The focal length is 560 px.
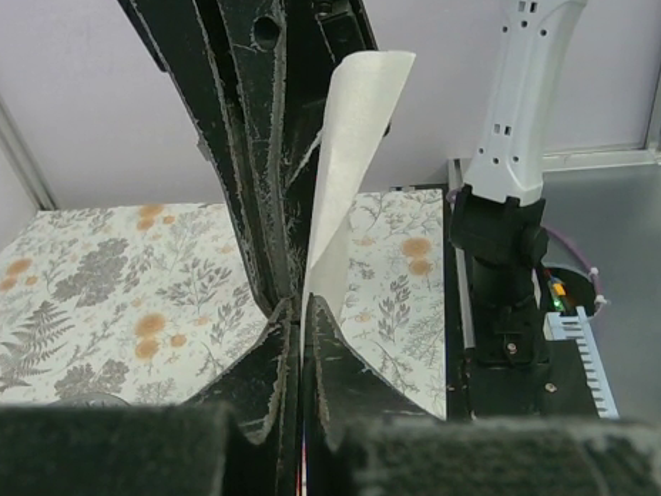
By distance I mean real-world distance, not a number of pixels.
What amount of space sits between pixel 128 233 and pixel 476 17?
0.60 metres

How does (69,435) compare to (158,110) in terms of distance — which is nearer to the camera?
(69,435)

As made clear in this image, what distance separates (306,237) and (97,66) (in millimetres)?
808

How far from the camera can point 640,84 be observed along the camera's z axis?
773 mm

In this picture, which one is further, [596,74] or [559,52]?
[596,74]

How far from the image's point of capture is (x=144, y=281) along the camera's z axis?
772 mm

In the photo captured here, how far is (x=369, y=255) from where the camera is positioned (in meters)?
0.74

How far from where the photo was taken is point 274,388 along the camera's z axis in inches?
3.45

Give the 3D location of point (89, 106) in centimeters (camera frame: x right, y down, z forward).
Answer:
(-39.2, -23.0, 88.5)

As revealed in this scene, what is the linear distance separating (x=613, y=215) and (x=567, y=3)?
14.39 inches

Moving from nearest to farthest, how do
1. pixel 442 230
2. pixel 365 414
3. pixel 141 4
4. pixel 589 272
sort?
pixel 365 414, pixel 141 4, pixel 589 272, pixel 442 230

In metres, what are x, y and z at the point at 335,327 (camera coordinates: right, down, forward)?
(0.001, 0.017, 0.122)

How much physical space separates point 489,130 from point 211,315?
15.55 inches

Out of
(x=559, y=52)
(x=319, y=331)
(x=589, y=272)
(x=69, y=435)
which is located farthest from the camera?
(x=589, y=272)

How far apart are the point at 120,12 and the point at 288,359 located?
0.83 metres

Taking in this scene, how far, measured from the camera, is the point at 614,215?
723mm

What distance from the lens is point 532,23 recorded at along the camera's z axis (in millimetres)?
454

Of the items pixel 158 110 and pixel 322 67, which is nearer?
pixel 322 67

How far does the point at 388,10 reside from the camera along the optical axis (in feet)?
2.46

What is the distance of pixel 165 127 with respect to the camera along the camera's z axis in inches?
35.26

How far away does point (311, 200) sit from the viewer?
174mm

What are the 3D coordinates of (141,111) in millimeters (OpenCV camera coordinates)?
(-304, -219, 882)
